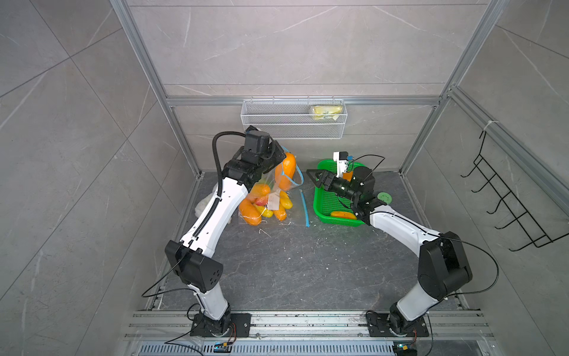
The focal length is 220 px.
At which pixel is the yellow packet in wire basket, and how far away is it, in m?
(316, 109), 0.873 m
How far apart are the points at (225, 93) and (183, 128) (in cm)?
30.0
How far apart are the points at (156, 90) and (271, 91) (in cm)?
46.9
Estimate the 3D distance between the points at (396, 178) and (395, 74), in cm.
55.6
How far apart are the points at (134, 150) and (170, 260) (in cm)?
52.8
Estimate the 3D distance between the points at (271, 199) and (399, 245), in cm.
60.1
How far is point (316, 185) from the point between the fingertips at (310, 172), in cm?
9.2
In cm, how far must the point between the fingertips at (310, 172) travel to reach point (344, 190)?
14.9
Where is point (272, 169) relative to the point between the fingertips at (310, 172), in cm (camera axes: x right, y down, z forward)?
-13.4, -0.3, -10.2
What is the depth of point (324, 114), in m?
0.866
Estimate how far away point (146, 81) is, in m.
0.848
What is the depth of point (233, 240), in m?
0.971
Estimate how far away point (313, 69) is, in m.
0.853
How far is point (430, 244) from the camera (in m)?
0.471
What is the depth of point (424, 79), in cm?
89.0
